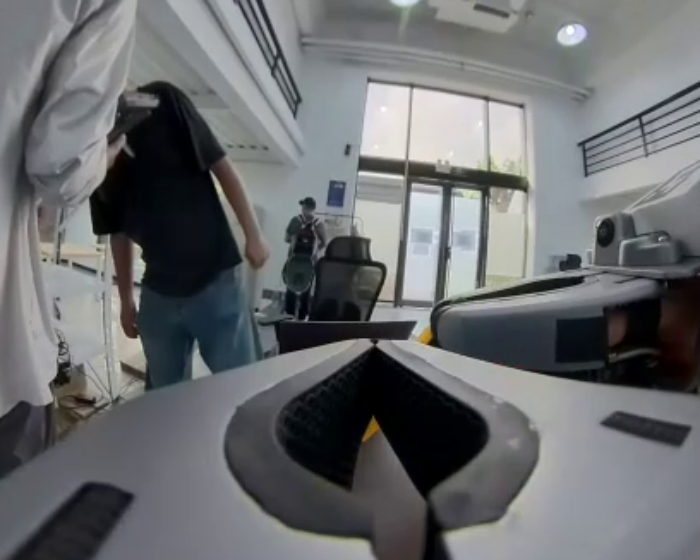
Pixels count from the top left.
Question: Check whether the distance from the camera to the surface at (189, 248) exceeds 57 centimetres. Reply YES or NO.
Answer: YES

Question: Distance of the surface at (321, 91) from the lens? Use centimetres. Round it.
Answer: ~401 centimetres

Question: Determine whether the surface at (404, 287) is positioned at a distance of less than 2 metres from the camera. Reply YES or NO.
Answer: NO

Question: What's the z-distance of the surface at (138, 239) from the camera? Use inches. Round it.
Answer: ~28 inches

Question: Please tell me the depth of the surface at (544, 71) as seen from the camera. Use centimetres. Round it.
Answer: ~330 centimetres

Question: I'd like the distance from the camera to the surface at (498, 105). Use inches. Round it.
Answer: ~161 inches

